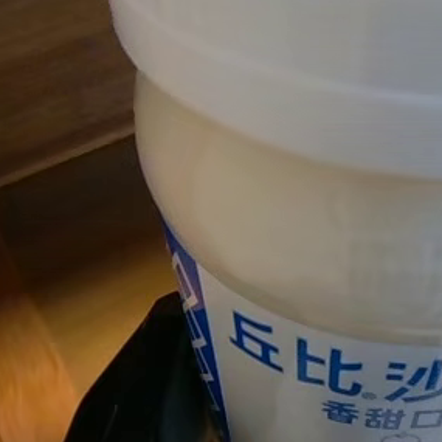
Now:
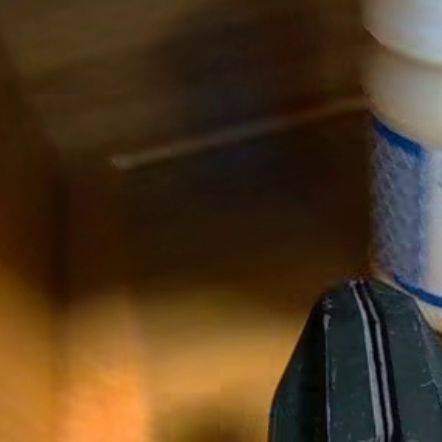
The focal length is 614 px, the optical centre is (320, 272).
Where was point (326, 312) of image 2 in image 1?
on the gripper
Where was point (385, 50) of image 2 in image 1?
moved
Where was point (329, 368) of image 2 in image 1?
on the gripper
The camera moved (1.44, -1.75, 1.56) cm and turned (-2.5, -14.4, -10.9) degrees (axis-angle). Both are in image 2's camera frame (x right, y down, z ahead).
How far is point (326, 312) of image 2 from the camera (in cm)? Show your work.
Match in image 1: it moves with the camera, so can't triangulate
Depth by eye ≈ 9.0 cm
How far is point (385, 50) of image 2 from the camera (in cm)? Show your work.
Match in image 1: it moved, so can't triangulate
Depth by eye ≈ 11.5 cm
